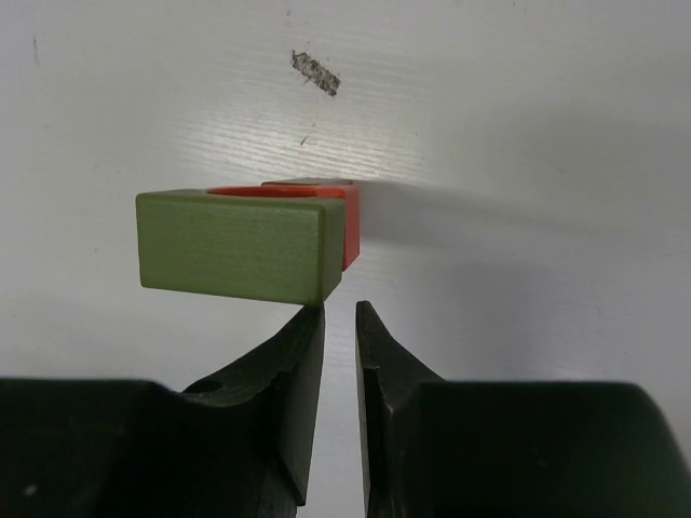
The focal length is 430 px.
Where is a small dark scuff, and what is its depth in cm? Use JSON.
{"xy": [306, 65], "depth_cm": 22.5}
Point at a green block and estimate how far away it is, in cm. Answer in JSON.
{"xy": [262, 248], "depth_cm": 12.1}
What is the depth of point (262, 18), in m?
0.22
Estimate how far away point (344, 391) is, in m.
0.26
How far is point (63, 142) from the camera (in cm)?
26.1
